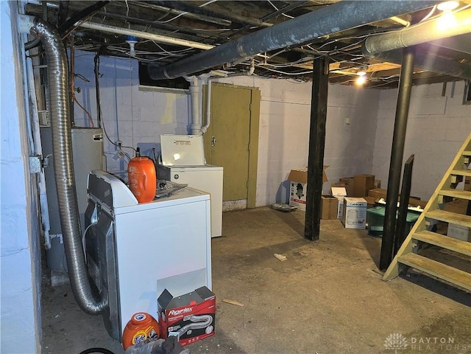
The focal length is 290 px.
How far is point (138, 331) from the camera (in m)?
1.689
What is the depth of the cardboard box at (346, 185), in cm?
536.3
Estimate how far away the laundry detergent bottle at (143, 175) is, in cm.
167.8
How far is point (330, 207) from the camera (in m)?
4.406
